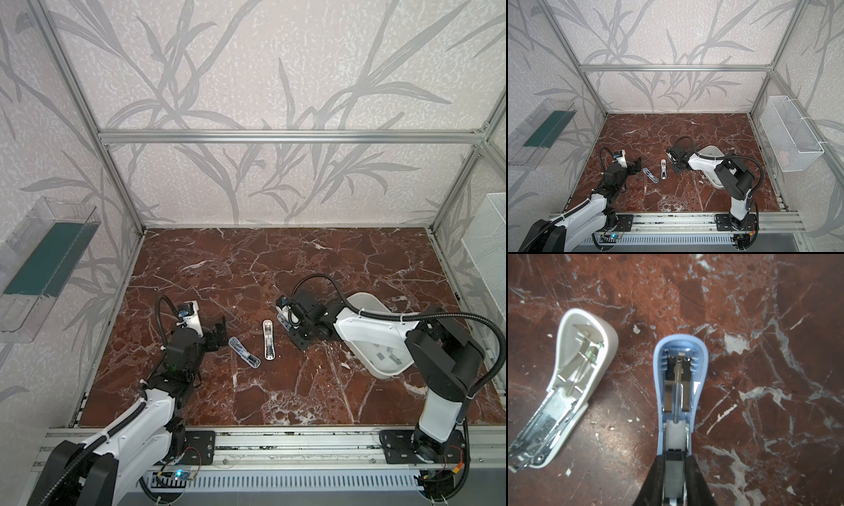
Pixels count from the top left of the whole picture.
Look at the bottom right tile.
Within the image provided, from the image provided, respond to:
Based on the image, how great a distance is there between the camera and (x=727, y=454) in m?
0.113

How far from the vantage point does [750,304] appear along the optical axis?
11.4 centimetres

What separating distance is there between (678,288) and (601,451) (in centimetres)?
13.1

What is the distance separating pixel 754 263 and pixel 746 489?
16.8 centimetres

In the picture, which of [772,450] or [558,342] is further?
[772,450]

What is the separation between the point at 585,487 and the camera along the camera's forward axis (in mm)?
106

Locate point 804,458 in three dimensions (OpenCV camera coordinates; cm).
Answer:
(10.4, 5.9, 11.7)

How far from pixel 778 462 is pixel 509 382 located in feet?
0.709

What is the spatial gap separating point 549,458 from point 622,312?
113mm

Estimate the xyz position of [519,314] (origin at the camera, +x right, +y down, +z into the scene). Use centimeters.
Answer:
(-11.8, -4.6, 10.4)

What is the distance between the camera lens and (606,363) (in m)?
0.078

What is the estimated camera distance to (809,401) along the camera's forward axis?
0.117 meters

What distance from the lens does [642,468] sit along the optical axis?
0.109 meters

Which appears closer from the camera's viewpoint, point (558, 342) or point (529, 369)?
point (558, 342)

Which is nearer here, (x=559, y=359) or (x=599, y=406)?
(x=559, y=359)

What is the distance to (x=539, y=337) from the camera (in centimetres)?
10.5

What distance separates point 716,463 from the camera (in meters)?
0.112
